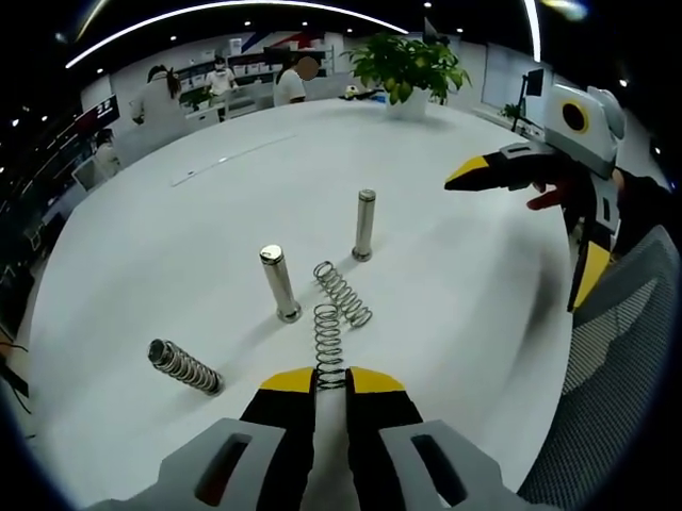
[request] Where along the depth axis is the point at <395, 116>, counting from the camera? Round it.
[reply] It's roughly 60 centimeters from the lens.
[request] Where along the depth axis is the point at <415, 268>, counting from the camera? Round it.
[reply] It's roughly 18 centimeters from the lens.
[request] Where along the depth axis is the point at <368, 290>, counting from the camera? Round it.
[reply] It's roughly 16 centimeters from the lens.
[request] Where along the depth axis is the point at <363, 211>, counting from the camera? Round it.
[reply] It's roughly 15 centimeters from the lens.
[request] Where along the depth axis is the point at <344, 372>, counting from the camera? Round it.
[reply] It's roughly 12 centimeters from the lens.
